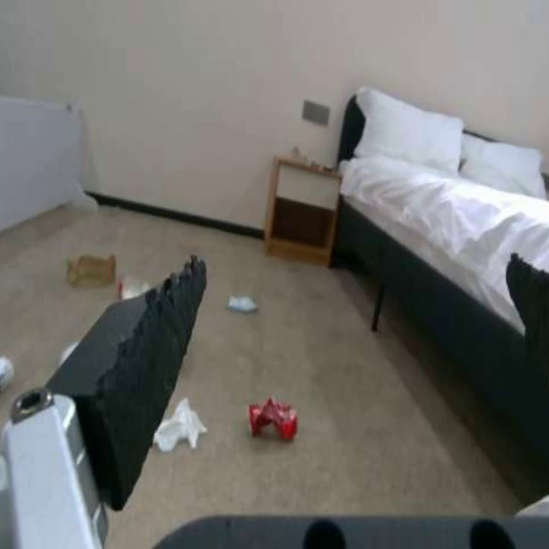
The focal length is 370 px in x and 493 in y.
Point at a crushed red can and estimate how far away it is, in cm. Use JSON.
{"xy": [278, 414], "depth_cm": 91.9}
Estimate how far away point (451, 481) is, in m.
0.955
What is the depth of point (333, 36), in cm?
235.9
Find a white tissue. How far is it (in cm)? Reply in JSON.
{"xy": [184, 425], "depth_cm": 86.0}
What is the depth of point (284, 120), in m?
2.411
